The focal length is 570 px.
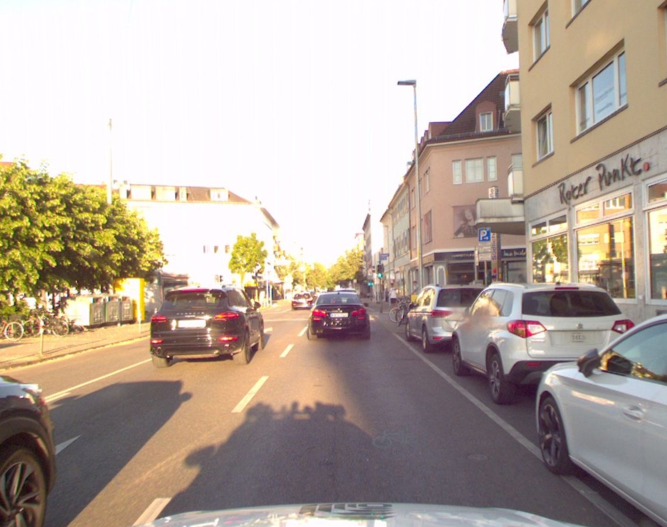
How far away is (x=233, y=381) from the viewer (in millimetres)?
9518

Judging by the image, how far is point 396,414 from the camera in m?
6.87

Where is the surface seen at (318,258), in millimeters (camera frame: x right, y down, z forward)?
(-2060, -525, 75951)

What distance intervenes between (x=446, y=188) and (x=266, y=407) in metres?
32.8

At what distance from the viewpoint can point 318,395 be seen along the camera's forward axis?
26.9 ft

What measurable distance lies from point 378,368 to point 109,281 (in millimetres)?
22939

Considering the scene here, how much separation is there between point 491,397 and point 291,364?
4.90 metres

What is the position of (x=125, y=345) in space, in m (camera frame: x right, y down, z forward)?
(-6.89, 2.73, 18.74)

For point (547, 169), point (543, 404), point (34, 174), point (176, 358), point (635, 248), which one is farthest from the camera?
point (34, 174)

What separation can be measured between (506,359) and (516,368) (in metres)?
0.22

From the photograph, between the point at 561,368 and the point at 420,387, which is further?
the point at 420,387

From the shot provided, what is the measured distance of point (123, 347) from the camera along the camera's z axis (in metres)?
17.8

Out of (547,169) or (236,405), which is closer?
(236,405)

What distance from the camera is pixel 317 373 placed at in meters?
10.3

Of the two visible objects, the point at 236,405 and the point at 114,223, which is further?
the point at 114,223

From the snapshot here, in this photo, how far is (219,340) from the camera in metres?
10.8

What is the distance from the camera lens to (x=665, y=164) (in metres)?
11.2

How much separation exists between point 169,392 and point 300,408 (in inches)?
99.4

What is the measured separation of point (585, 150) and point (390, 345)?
23.3ft

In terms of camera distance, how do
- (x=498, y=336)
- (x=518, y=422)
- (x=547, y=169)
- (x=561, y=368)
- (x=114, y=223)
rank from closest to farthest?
(x=561, y=368) < (x=518, y=422) < (x=498, y=336) < (x=547, y=169) < (x=114, y=223)

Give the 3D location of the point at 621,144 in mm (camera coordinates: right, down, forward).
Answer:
(6504, -2615, 12892)

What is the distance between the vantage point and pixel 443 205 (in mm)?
38318

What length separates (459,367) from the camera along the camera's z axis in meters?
9.83
